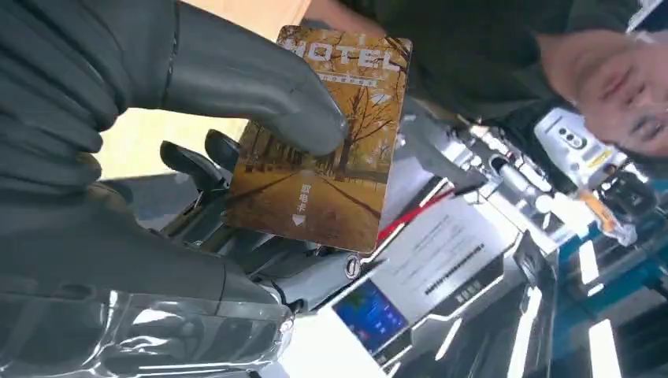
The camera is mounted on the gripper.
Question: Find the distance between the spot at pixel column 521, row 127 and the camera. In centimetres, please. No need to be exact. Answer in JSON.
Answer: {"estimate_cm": 167}

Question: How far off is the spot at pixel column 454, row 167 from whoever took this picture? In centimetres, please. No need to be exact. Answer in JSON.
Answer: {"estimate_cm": 310}

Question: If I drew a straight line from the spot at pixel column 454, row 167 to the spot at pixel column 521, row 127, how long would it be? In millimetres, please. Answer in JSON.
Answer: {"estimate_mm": 1445}

